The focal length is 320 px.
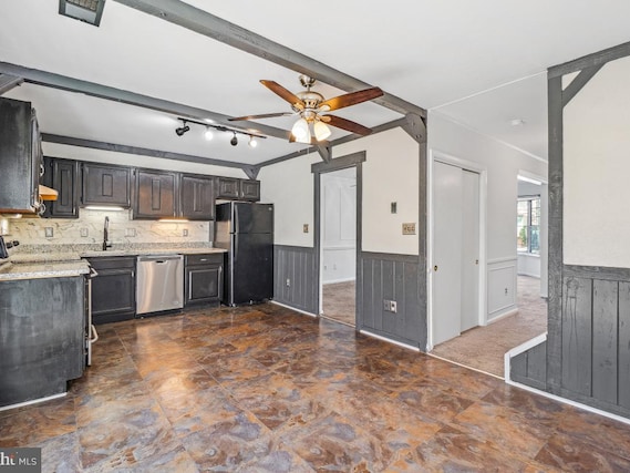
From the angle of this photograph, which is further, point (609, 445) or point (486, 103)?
point (486, 103)

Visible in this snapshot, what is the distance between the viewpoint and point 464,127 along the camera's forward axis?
12.8 ft

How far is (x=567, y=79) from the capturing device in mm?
2442

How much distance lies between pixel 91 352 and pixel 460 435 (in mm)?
3380

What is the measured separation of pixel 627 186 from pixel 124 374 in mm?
4190

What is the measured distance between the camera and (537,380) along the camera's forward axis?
2.58 metres

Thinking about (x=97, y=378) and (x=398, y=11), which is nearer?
(x=398, y=11)

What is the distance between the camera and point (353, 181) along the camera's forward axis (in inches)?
304

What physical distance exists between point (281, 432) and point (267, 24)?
8.49 feet

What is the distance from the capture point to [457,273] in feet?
12.7

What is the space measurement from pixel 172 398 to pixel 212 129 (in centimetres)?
302

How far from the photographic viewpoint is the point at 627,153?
217 centimetres

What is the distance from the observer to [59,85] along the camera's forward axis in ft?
9.04

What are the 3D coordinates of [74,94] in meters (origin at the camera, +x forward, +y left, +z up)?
(3.12, 2.29, 1.35)

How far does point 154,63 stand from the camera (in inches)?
100

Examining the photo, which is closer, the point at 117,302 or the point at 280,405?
the point at 280,405

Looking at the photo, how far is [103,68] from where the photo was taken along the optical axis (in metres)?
2.62

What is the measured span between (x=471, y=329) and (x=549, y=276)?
1.88m

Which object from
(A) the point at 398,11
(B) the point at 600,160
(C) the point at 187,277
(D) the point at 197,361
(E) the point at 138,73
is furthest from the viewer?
(C) the point at 187,277

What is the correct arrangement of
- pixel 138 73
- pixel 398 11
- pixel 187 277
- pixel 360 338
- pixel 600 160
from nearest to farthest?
pixel 398 11, pixel 600 160, pixel 138 73, pixel 360 338, pixel 187 277

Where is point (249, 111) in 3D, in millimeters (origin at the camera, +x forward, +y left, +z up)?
(3536, 709, 1364)

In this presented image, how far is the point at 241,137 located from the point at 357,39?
2678 millimetres

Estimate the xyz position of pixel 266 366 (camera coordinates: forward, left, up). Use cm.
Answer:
(309, 46, -123)
